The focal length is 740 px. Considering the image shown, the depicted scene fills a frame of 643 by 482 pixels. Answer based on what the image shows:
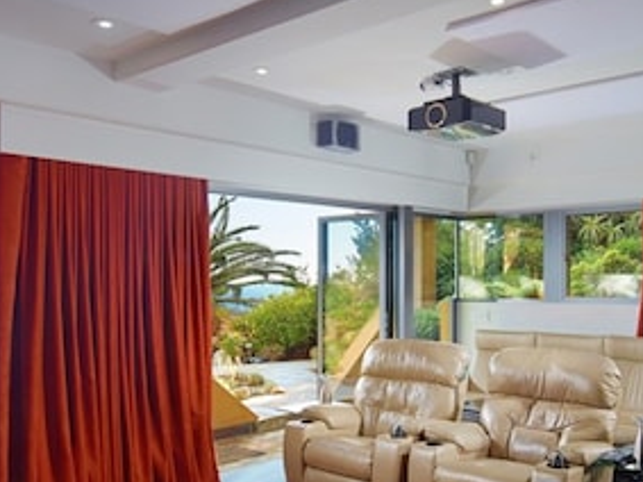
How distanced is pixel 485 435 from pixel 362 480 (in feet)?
2.64

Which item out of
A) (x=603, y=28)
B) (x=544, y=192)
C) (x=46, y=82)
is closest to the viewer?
(x=603, y=28)

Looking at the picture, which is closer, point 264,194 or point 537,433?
point 537,433

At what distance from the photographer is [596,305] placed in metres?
6.62

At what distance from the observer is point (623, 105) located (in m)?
5.09

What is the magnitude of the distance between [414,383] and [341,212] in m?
2.50

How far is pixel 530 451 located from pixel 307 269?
4227 millimetres

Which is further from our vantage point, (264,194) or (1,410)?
(264,194)

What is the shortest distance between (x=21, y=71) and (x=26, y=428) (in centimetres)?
192

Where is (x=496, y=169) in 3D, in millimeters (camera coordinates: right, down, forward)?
(1655, -657, 7037)

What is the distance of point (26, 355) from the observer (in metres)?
4.10

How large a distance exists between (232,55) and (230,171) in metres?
1.42

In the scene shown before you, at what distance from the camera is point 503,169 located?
6.98 m

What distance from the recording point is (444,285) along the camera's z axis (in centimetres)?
745

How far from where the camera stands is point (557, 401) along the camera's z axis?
4413 millimetres

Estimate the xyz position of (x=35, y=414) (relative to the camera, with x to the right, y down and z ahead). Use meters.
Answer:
(-1.58, 0.97, 4.07)

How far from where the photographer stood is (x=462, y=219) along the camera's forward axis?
24.7ft

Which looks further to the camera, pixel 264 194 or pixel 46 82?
pixel 264 194

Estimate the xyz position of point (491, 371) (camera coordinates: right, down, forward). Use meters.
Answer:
(1.14, 0.88, 4.85)

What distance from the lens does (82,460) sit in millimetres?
4236

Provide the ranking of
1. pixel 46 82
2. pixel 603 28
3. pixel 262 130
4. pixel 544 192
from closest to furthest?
pixel 603 28
pixel 46 82
pixel 262 130
pixel 544 192

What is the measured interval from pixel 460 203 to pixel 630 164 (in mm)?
1596

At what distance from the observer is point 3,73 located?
3996mm
